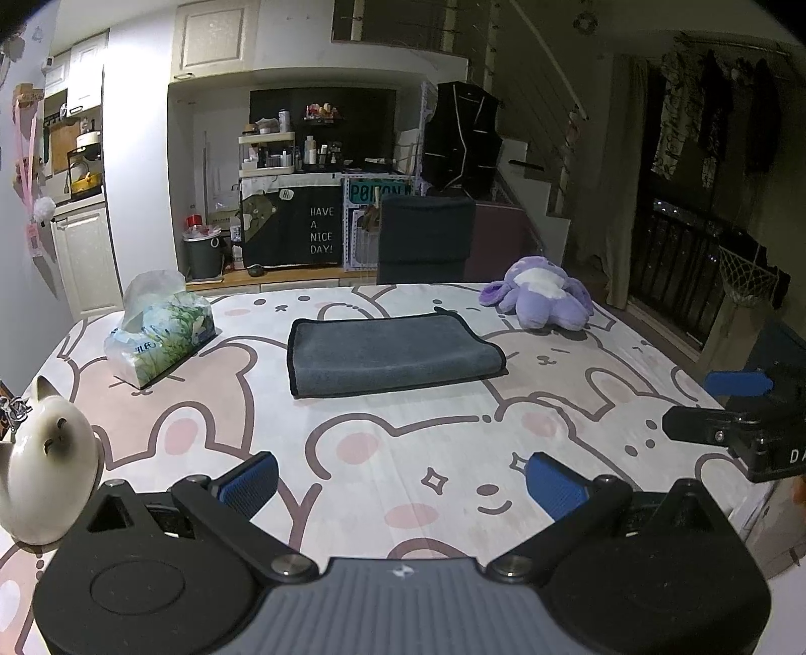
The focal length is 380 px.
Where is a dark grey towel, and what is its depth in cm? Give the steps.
Pixel: (388, 353)
Edge pixels: (286, 361), (495, 344)
Apparent size = √((495 − 286)² + (361 − 344)²) = 210 px
True size ≈ 30.6 cm
Depth = focal length × true size / apparent size = 380 × 30.6 / 210 = 55.4 cm
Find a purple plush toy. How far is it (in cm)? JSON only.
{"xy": [539, 300], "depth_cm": 65.2}
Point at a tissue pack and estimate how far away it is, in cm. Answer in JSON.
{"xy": [161, 333], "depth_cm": 46.1}
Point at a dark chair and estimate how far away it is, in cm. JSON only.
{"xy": [426, 240], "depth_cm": 138.2}
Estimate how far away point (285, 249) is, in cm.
216.7
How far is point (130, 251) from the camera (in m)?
1.770
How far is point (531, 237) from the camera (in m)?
2.421
